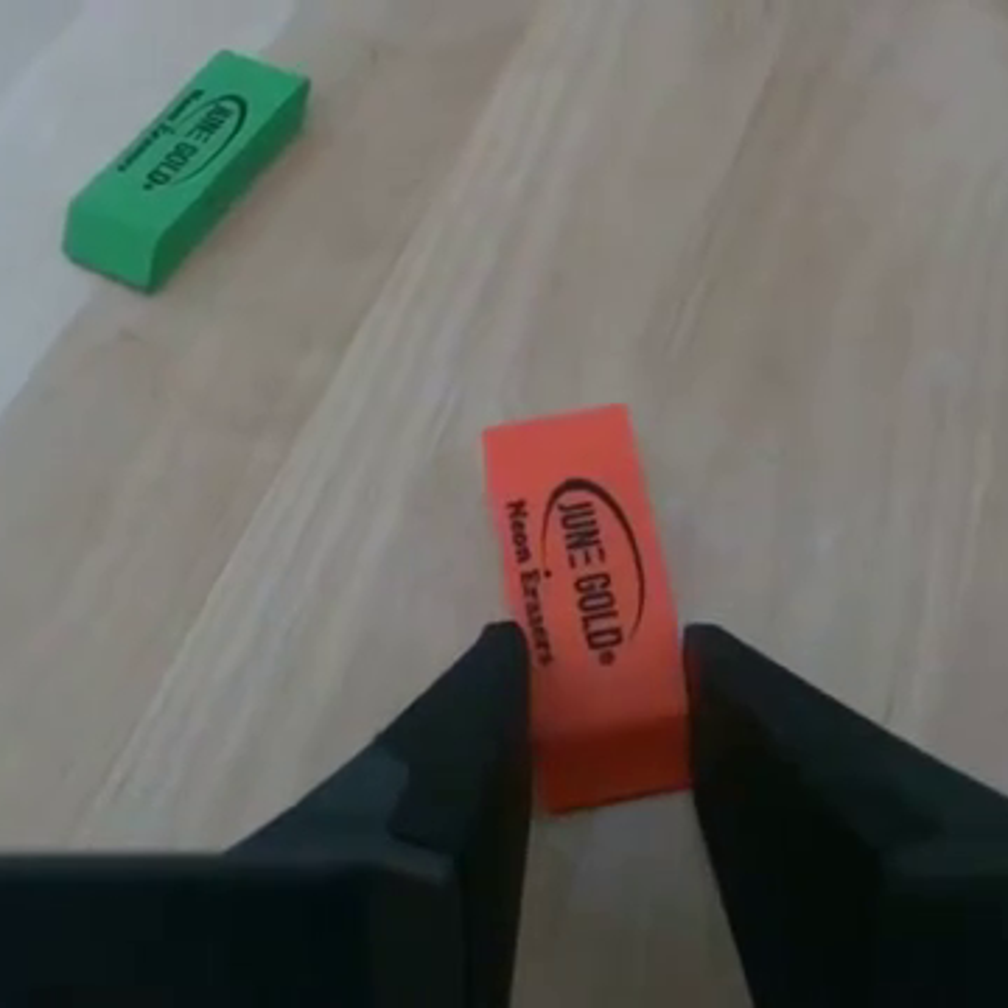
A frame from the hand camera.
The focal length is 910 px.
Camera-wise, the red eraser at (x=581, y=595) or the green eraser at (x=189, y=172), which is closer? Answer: The red eraser is closest.
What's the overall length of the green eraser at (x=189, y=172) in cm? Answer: close to 4.6 cm
